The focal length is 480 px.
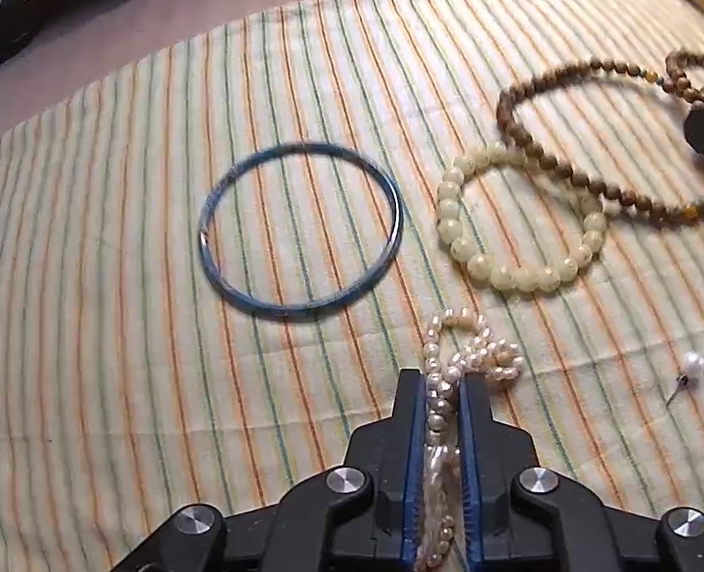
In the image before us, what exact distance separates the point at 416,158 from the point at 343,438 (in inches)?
3.95

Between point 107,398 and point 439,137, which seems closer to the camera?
point 107,398

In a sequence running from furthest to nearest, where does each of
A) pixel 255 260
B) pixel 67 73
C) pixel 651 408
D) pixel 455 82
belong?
1. pixel 67 73
2. pixel 455 82
3. pixel 255 260
4. pixel 651 408

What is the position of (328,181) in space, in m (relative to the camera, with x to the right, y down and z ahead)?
(-0.009, -0.037, 0.169)

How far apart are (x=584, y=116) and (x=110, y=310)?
19.6 cm

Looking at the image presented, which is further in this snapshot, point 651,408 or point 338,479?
point 651,408

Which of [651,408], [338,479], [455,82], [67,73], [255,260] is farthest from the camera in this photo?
[67,73]

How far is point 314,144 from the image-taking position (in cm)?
17.7

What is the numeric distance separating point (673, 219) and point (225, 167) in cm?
16.9

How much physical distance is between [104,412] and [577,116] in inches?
8.14

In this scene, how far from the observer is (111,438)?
13.4 cm

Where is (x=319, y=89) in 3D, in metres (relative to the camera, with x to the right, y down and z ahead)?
(-0.016, -0.081, 0.190)

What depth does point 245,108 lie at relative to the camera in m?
0.189

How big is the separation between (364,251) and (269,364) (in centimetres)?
4.6

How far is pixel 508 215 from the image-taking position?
156mm

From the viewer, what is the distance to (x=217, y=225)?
16.4 centimetres

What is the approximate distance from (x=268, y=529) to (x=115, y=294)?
4.56 inches

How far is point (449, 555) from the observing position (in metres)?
0.113

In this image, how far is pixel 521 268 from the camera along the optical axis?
14.5cm

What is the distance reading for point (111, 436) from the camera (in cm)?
13.4

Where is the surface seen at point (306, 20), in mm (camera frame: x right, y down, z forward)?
(-27, -129, 214)

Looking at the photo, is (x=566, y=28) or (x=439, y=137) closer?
(x=439, y=137)

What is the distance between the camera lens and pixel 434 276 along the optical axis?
0.148m
